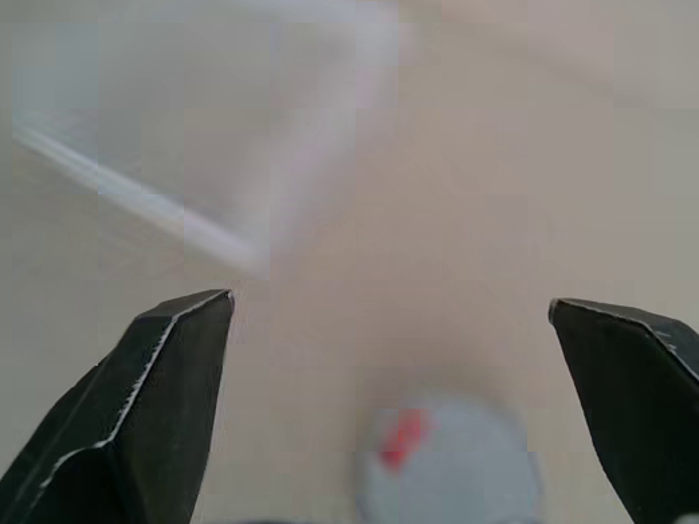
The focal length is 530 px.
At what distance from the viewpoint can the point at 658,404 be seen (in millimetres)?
71

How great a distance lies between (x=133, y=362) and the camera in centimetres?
6.7

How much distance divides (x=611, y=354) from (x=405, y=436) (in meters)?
0.092

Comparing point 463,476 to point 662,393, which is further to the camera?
point 463,476

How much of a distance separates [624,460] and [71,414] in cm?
7.7

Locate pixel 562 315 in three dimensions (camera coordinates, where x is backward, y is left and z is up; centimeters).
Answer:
(-9.9, -4.0, -1.0)

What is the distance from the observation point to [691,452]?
0.066 meters

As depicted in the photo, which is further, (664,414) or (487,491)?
(487,491)

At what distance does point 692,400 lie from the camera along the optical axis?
0.214 ft

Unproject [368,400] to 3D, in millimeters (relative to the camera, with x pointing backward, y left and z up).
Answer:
(-166, -6, -43)

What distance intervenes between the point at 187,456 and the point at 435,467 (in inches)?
3.96

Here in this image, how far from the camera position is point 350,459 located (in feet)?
0.516

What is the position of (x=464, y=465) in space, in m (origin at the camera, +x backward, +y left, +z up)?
(-0.159, -0.035, -0.061)

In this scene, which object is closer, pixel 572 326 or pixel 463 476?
pixel 572 326

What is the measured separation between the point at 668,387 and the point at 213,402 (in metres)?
0.071

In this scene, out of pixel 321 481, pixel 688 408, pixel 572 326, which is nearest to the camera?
pixel 688 408

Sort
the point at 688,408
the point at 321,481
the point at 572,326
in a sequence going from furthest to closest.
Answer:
the point at 321,481, the point at 572,326, the point at 688,408

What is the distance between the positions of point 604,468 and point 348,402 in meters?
0.091

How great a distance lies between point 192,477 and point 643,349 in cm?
6.8

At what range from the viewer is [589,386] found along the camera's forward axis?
0.292 ft

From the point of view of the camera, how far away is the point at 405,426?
0.537ft

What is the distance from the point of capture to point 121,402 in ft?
0.203

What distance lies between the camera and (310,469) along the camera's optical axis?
15.3cm
